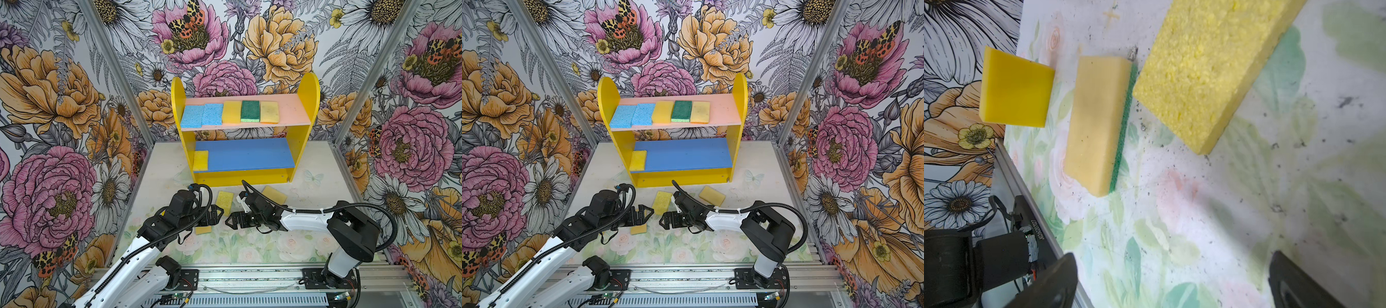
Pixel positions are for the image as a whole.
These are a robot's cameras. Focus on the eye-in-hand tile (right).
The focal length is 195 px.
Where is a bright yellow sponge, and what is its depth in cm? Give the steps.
Pixel: (1015, 92)
Opposite edges: (1011, 124), (1020, 57)
Size in pixels = √((1020 − 1011)² + (124 − 57)²) = 68 px
Real size ≈ 8.4 cm
Distance from the camera = focal length × real size / size in pixels = 195 × 8.4 / 68 = 24.1 cm
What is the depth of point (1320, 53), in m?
0.094
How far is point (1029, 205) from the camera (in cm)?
32.7
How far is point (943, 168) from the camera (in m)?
0.426
